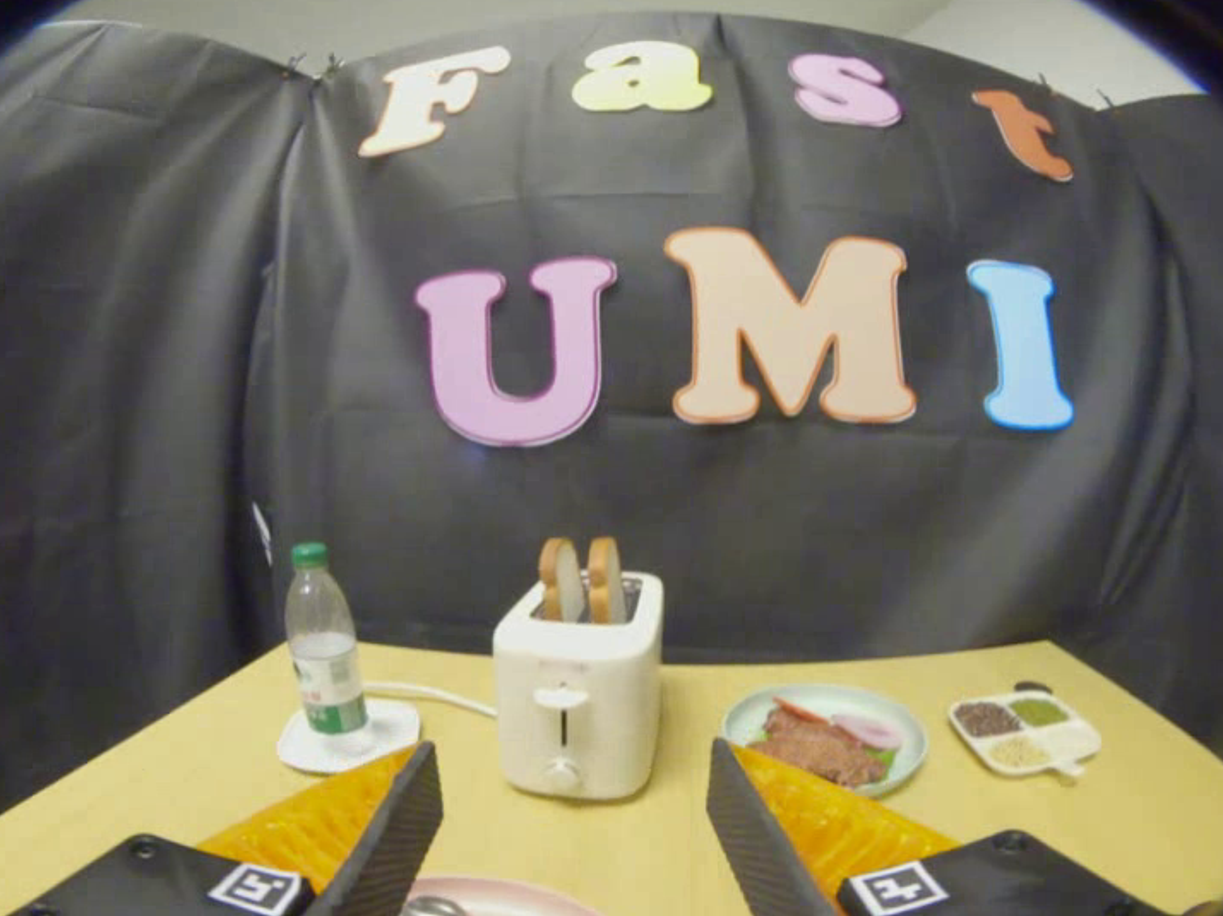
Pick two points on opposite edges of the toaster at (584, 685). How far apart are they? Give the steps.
Actual span ~ 12.3 cm
Opposite edges: (495, 685), (658, 685)
Apparent span = 658 - 495 = 163 px
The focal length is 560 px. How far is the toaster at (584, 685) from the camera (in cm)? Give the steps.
Distance from the camera = focal length * actual span / apparent span = 560 * 12.3 / 163 = 42.3 cm
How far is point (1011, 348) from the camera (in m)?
0.62
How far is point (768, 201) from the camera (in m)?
0.65
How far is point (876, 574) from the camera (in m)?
0.72
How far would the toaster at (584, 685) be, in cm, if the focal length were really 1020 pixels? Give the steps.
Distance from the camera = focal length * actual span / apparent span = 1020 * 12.3 / 163 = 77.0 cm
